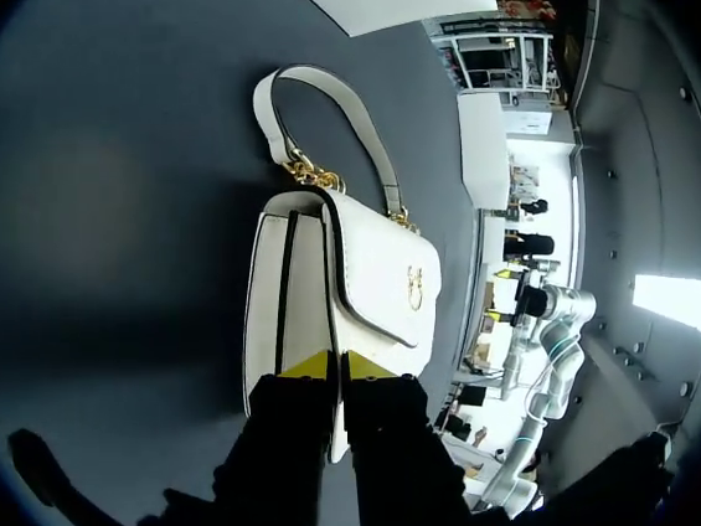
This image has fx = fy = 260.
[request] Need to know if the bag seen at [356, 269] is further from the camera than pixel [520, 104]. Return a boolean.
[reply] False
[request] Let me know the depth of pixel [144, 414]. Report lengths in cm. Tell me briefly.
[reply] The z-distance from the camera to pixel [144, 414] is 8.5cm.
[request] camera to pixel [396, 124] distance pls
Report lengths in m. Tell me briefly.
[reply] The depth of pixel [396, 124] is 0.289m.
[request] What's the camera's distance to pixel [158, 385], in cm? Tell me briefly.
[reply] The z-distance from the camera to pixel [158, 385] is 9.4cm.
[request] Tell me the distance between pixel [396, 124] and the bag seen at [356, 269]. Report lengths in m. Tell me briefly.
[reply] The Euclidean distance from pixel [396, 124] to the bag seen at [356, 269] measures 0.249m.
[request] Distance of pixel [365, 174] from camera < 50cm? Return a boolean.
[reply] True
